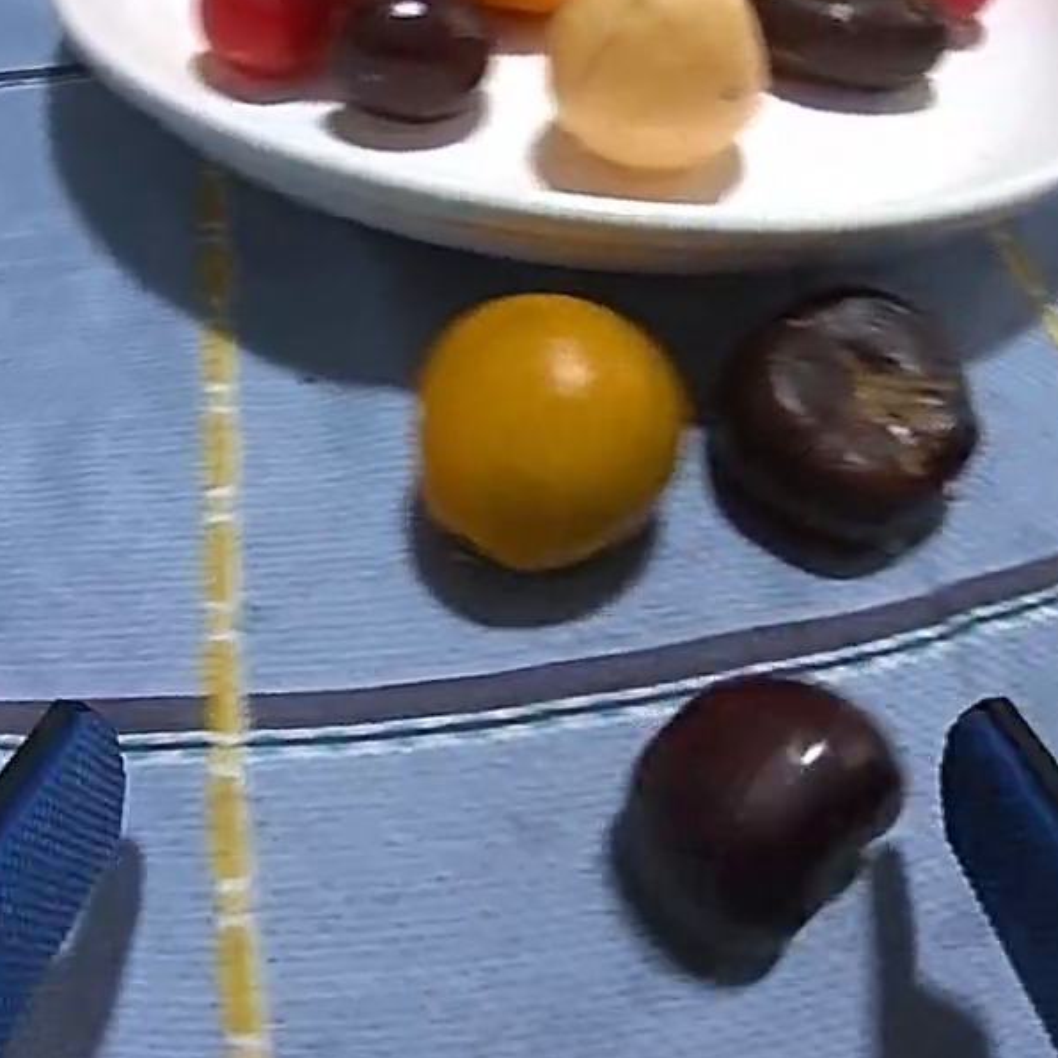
If this photo were flipped left to right, would the yellow-orange fruit @ (x=551, y=428) appear to the right or left of the dark chestnut-like fruit @ (x=844, y=416)?
right
If someone behind the camera can't find the yellow-orange fruit @ (x=551, y=428), should I say check to the left or right of the dark chestnut-like fruit @ (x=844, y=416)?
left
